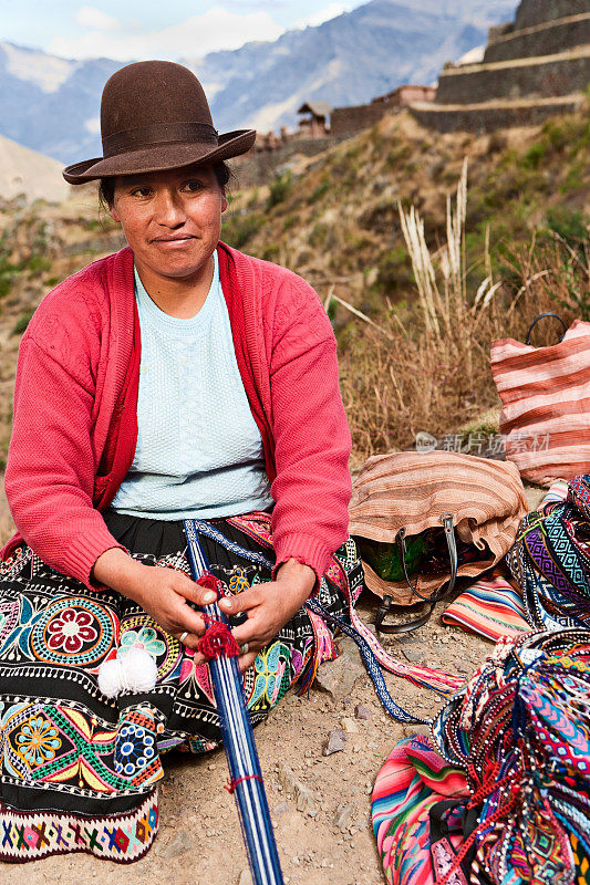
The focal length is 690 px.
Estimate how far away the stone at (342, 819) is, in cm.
138.4
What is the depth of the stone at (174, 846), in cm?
135.6
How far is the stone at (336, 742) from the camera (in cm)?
158.7
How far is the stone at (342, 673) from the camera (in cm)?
179.1
